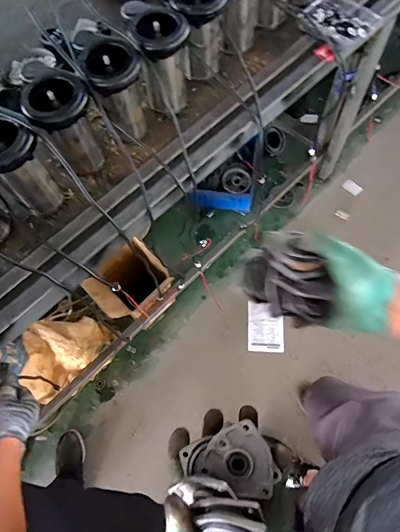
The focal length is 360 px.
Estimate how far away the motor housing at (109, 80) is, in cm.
76.7
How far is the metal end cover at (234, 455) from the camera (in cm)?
33.9
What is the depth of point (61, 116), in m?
0.682
